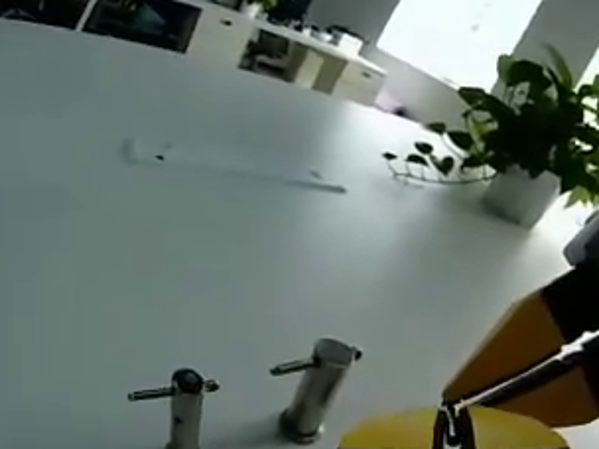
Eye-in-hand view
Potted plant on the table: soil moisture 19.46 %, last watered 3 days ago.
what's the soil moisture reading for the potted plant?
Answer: The soil moisture is 19.46 %.
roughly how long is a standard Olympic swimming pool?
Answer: An Olympic pool is 50 metres long.
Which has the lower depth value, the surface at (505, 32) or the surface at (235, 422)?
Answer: surface at (235, 422)
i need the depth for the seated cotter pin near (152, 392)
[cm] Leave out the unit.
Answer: 14.7
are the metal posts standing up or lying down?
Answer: standing upright
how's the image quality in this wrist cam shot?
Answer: It's soft and a bit blurry, with the bright window at the top right blown out.
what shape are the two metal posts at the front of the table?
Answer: They're cylindrical, each with a thin pin sticking out sideways near the top.
